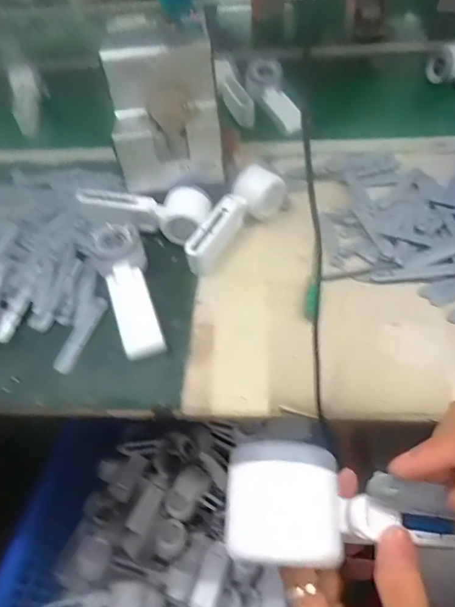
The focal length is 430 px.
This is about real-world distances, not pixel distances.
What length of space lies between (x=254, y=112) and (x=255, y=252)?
11.03 inches

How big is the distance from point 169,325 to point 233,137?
0.320 metres

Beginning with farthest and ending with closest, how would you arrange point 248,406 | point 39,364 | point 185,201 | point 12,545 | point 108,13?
1. point 108,13
2. point 12,545
3. point 185,201
4. point 39,364
5. point 248,406

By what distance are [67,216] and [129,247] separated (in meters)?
0.132

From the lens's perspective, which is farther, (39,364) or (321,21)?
(321,21)

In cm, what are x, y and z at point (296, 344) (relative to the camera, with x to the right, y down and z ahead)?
(6.9, 4.2, 43.1)

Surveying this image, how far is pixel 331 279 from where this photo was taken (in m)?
0.481

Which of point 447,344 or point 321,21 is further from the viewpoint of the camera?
point 321,21

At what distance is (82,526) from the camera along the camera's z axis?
0.768 m

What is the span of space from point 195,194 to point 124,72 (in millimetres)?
150

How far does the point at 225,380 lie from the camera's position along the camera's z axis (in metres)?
0.415

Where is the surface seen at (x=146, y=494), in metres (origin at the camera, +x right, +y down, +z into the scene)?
(-0.153, 0.361, 0.805)

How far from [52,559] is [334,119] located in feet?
3.355

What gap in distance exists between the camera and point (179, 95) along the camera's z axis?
0.485 metres

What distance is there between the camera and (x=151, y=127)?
47.0cm

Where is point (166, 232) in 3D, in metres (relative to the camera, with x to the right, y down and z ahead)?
(-0.074, -0.087, 0.519)

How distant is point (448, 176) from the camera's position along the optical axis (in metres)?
0.577

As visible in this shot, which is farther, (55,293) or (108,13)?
(108,13)

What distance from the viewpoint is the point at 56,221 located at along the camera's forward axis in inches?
21.21

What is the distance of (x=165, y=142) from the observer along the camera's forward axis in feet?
1.575

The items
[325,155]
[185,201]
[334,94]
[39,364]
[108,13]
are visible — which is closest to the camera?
[39,364]

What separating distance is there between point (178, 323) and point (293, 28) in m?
1.098

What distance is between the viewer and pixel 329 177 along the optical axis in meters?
0.578
